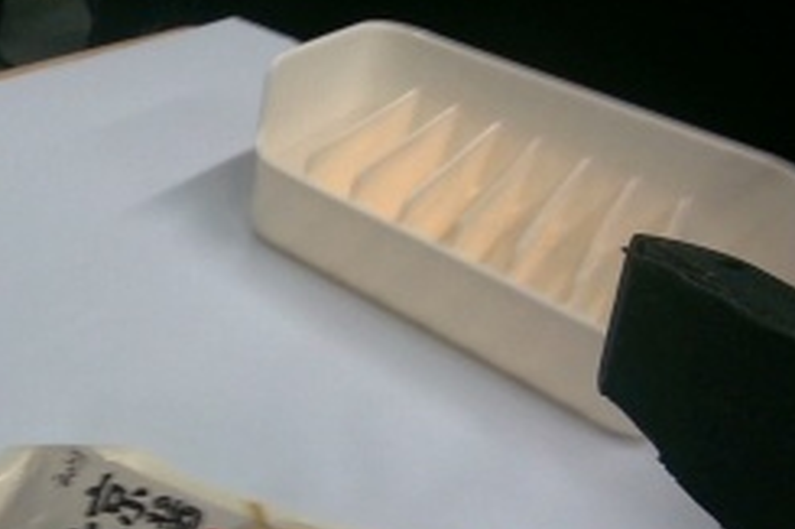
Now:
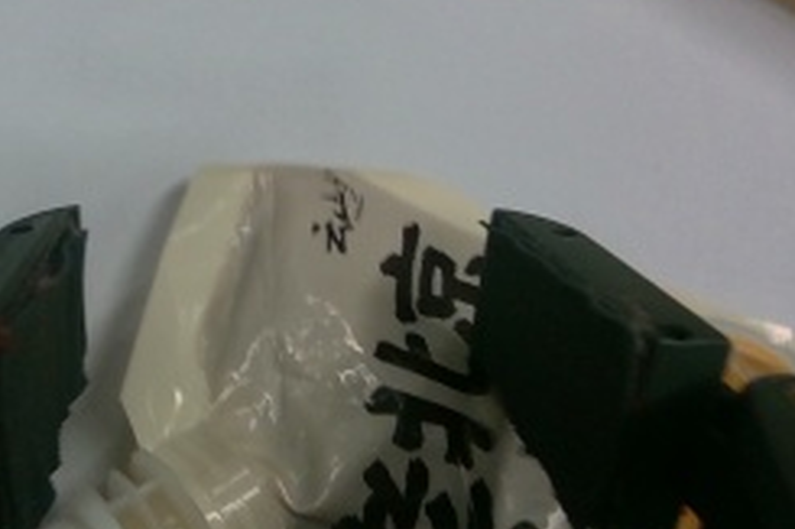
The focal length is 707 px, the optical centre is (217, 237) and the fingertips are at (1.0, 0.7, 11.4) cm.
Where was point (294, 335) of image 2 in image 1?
out of view
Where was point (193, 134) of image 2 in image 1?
[7, 430]
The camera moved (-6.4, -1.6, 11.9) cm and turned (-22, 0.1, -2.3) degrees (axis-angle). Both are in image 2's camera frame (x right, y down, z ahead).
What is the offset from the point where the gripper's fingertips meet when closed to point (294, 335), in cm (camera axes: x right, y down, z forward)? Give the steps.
Same point in image 1: out of view, so can't triangulate
Estimated depth: about 10.0 cm
Right of the camera = (x - centre x) * depth / focal length = (294 - 217) * 10.0 / 707 = 1.1 cm
Down from the camera = (y - centre y) * depth / focal length = (335 - 237) * 10.0 / 707 = 1.4 cm
Offset = (right, down, depth) - fingertips = (1.1, 1.4, 10.0) - (1.0, 0.7, 11.4) = (0.1, 0.7, -1.4) cm
Between the fingers? yes
